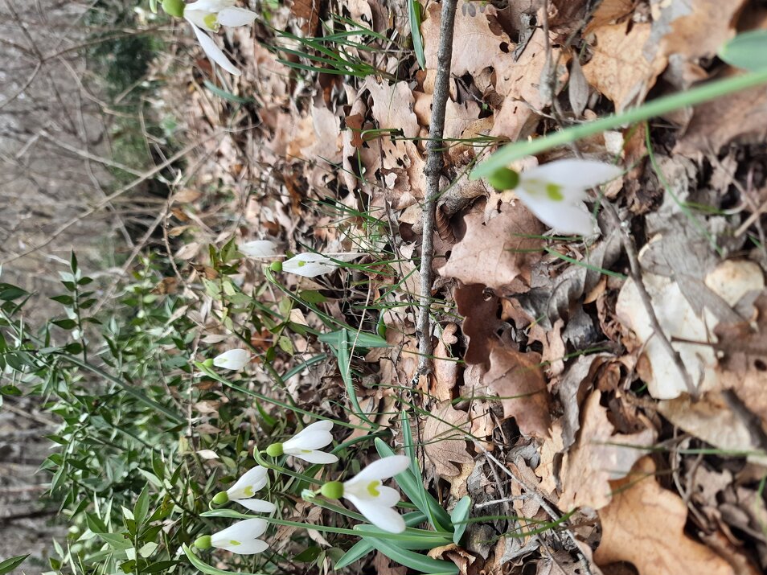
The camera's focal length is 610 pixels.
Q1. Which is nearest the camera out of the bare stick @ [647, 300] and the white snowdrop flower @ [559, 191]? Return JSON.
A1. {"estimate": "white snowdrop flower"}

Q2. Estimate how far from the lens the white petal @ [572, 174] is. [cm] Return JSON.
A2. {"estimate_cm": 15.4}

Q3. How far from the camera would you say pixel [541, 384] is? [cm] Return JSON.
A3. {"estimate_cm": 23.0}

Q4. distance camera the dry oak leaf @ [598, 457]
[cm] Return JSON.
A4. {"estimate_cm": 20.2}

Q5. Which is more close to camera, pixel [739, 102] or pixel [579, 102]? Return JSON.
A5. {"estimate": "pixel [739, 102]"}

